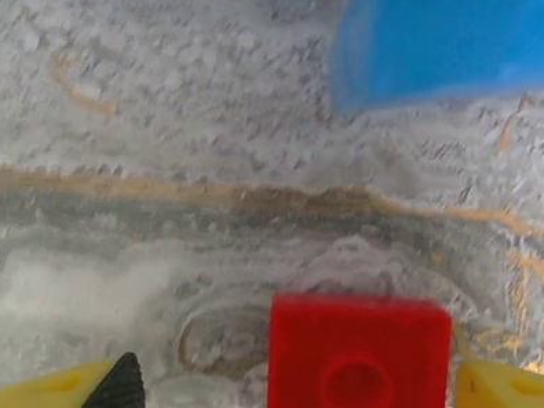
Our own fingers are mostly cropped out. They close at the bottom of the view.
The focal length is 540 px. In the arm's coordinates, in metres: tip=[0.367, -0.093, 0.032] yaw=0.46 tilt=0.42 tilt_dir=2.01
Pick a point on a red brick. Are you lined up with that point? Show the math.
Red brick: pixel (357, 386)
Where the gripper would land: (293, 387)
Error right in the image ≈ 0.011 m
Error up in the image ≈ 0.000 m
Image right, in the arm's axes = (cos(yaw), sin(yaw)) = (cos(0.46), sin(0.46)) = (0.896, 0.444)
Image up, in the arm's axes = (-sin(yaw), cos(yaw)) = (-0.444, 0.896)
Move = error right × image right + error up × image up = 0.011 × (0.896, 0.444) + 0.000 × (-0.444, 0.896) = (0.010, 0.005) m
Goal = tip + move = (0.367, -0.093) + (0.010, 0.005) = (0.377, -0.088) m
Length of the move = √(0.010² + 0.005²) = 0.011 m
Lined up (within 0.02 m)? 0.011 < 0.02, so yes
